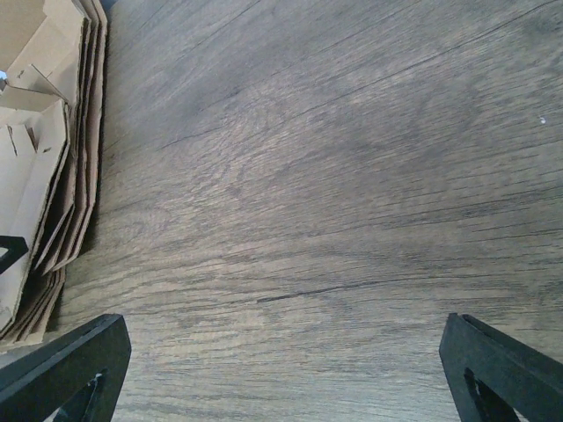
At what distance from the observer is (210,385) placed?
0.698ft

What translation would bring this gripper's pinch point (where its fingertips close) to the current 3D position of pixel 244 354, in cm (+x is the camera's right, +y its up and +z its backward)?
(-2.2, -5.1, -10.8)

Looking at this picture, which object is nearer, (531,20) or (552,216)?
(552,216)

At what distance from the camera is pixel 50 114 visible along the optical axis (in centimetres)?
39.7

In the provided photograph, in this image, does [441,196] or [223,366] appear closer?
[441,196]

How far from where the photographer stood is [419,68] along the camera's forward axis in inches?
7.12

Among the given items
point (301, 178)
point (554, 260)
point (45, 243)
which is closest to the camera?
point (554, 260)

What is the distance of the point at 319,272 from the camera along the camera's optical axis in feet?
0.614

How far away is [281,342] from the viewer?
0.191 m

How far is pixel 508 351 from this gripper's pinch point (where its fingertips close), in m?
0.052

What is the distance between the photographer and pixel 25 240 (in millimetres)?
347

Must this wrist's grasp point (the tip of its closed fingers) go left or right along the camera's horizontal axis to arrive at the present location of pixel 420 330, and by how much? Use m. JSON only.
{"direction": "right", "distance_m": 0.061}

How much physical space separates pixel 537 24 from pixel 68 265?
41.7 cm

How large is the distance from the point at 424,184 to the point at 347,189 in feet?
0.133

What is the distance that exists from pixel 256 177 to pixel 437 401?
0.158 m

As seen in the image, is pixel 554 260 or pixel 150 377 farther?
pixel 150 377

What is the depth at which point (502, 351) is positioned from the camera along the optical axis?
0.070 m

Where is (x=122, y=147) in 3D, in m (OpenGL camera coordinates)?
(-0.158, 0.064, -0.344)

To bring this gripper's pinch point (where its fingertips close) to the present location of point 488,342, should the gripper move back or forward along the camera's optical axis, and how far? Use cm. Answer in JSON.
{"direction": "back", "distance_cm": 2.1}

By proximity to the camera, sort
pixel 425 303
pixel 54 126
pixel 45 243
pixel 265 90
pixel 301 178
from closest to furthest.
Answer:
1. pixel 425 303
2. pixel 301 178
3. pixel 265 90
4. pixel 45 243
5. pixel 54 126

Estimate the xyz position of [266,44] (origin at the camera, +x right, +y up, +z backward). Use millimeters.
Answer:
(-10, 124, -255)

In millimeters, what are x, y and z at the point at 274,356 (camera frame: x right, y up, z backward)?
(-3, -81, -191)

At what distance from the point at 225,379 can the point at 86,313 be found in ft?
0.588

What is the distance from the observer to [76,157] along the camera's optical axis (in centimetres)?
35.9

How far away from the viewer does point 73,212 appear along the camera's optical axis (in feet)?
1.128

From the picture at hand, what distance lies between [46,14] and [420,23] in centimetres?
46.7

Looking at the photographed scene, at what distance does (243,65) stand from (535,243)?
222 millimetres
